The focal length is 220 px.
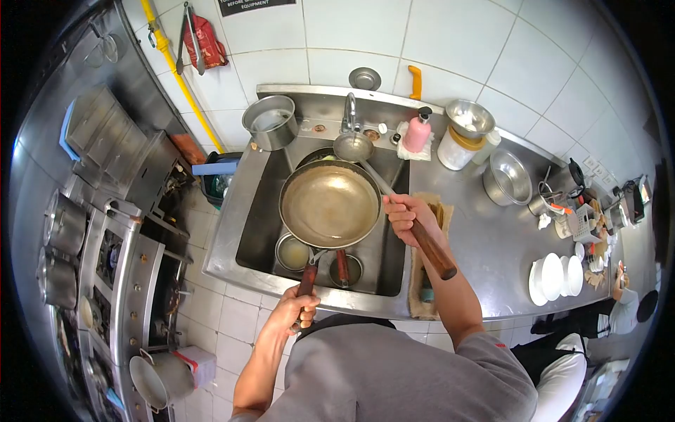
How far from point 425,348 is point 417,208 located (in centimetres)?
25.5

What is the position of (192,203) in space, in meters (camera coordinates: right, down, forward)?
(-1.275, -0.081, 1.548)

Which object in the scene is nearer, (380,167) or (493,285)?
(493,285)

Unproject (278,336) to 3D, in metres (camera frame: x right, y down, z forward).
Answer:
(-0.120, 0.239, 0.356)

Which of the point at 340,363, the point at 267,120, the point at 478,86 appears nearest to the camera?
the point at 340,363

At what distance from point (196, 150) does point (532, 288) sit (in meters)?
1.95

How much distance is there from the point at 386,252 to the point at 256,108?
798mm

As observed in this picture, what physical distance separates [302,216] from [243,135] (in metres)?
0.88

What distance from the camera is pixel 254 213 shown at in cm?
71.3

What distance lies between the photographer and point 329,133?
32.11 inches

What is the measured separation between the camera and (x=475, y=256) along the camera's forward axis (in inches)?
24.10

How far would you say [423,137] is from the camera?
2.240ft

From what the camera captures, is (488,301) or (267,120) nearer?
(488,301)

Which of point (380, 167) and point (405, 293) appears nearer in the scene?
point (405, 293)

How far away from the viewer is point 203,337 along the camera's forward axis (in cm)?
114.1

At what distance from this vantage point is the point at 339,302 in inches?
22.37

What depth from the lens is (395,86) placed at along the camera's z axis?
0.63m

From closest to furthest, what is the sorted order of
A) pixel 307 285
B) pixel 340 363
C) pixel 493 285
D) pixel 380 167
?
pixel 340 363, pixel 307 285, pixel 493 285, pixel 380 167

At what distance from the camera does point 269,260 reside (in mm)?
906

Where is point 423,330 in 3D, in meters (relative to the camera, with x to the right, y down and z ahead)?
(0.607, 0.853, 1.313)

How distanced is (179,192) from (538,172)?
2.54 m

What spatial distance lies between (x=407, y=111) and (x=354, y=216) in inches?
17.11

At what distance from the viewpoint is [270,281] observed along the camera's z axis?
0.57 metres
